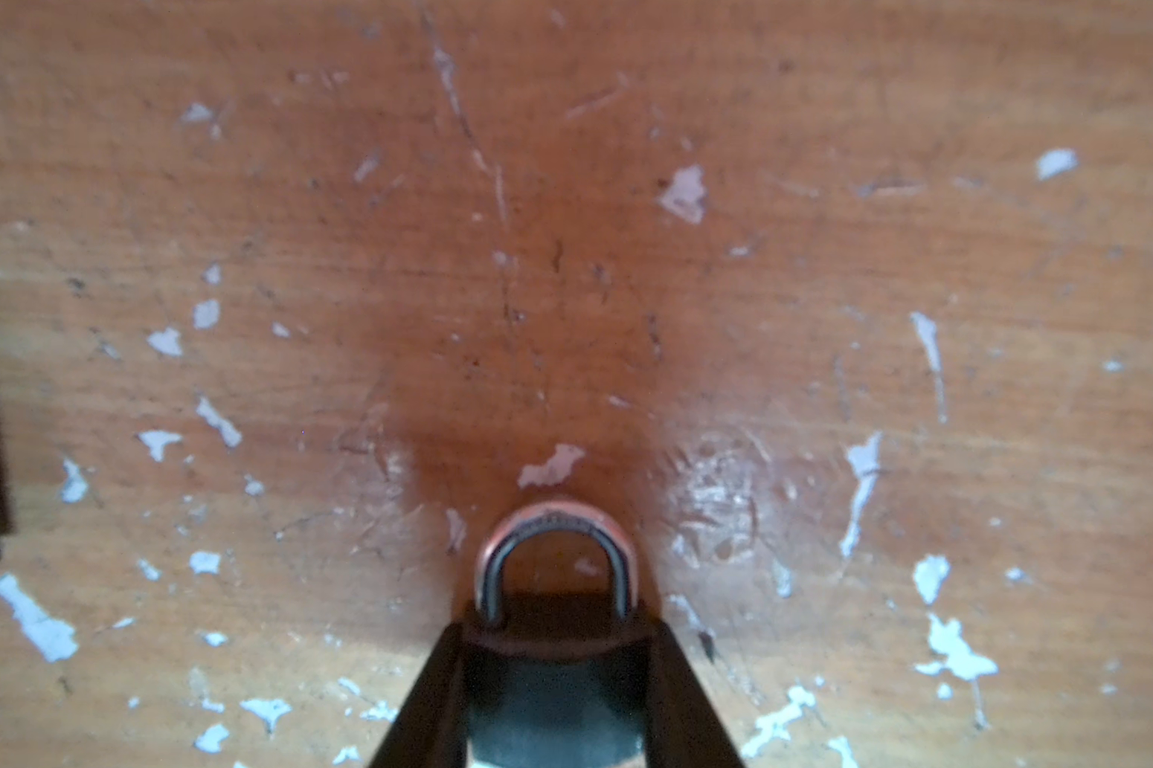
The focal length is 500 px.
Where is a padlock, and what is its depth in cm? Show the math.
Location: (556, 650)
Edge pixels: (464, 637), (651, 637)
Size in pixels = 651 − 464 = 187 px
Real size ≈ 3.2 cm
Distance = focal length × real size / size in pixels = 500 × 3.2 / 187 = 8.6 cm
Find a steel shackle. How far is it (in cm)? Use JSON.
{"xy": [561, 514], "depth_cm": 8.5}
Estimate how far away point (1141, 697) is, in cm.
10.2
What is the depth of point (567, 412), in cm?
8.1
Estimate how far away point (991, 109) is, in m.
0.066
